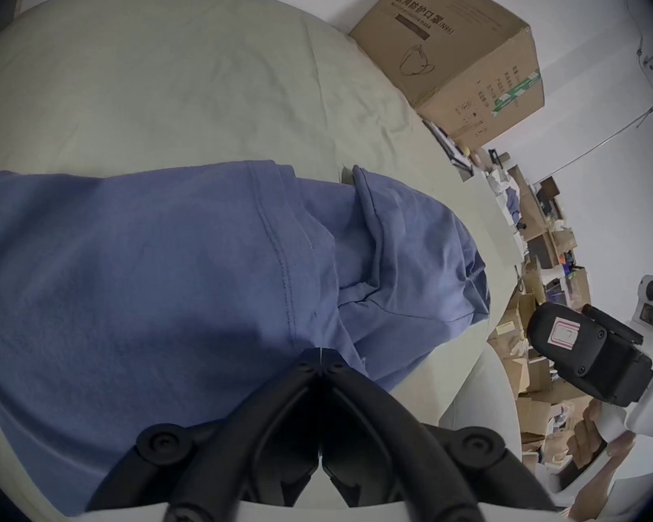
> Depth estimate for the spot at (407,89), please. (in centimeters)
55.8
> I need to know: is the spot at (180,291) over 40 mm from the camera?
yes
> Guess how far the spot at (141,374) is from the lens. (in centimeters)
7.3
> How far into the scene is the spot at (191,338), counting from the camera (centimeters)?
9.0
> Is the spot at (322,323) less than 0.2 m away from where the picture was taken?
yes
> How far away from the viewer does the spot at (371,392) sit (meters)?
0.067
